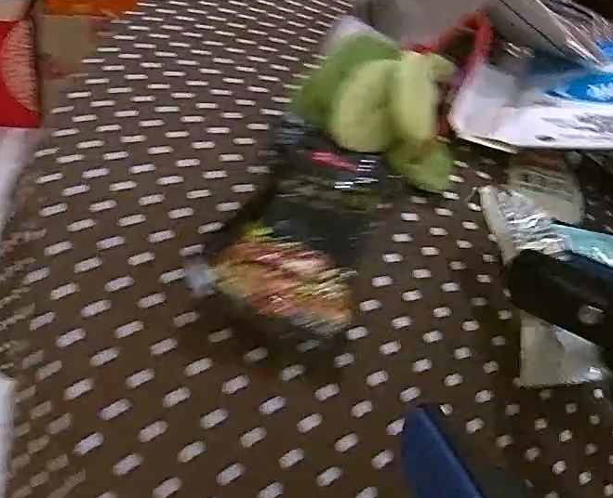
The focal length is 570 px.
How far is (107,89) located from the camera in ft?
0.72

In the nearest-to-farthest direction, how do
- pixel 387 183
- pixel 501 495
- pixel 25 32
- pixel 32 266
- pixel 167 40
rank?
pixel 501 495
pixel 32 266
pixel 387 183
pixel 167 40
pixel 25 32

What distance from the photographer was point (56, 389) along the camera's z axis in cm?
14.1

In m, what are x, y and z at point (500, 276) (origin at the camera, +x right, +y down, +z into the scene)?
(0.074, 0.010, 0.208)

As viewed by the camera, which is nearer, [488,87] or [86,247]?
[86,247]

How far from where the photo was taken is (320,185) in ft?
0.64

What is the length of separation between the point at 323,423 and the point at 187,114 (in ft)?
0.43

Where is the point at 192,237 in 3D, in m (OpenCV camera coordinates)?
(-0.037, -0.004, 0.183)

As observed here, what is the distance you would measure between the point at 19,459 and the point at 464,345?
0.15 m

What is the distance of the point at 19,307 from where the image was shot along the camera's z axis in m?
0.16

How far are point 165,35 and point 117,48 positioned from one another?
2.6cm

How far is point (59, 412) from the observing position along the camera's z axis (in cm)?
13.9

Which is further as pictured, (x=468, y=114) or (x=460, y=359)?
(x=468, y=114)

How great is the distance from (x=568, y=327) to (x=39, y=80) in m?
1.10

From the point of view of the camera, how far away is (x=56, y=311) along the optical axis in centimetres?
15.3

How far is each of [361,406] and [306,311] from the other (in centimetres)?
3.2

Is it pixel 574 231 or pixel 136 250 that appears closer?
pixel 136 250

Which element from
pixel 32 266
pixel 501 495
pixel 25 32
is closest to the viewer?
pixel 501 495

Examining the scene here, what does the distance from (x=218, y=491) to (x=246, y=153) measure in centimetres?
12.6

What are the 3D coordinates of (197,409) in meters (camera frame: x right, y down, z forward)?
(-0.028, 0.043, 0.147)

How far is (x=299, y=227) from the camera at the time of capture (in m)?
0.18

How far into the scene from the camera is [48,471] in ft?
0.45

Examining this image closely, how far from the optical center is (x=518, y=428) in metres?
0.17
